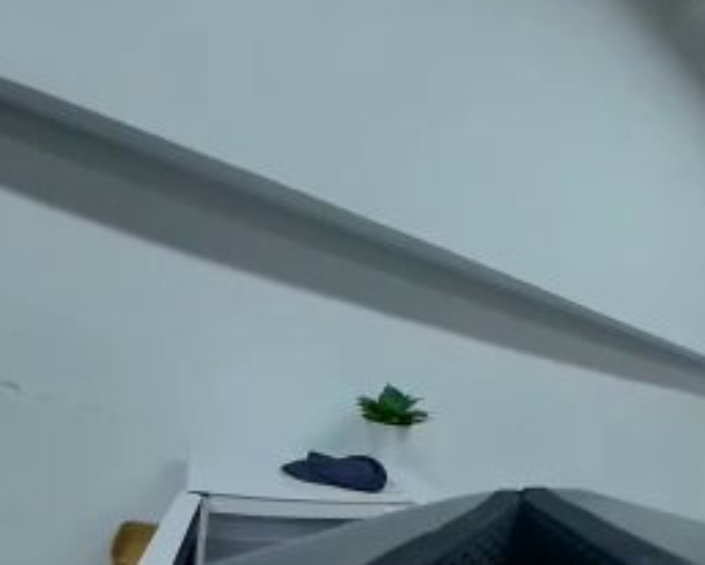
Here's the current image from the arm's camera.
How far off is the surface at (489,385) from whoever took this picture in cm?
around 108.7 cm
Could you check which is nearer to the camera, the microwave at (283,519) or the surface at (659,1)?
the microwave at (283,519)
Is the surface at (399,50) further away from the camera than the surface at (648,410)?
no
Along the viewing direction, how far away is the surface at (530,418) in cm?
around 111.2 cm
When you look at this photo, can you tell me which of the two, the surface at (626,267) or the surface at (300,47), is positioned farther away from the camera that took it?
the surface at (626,267)
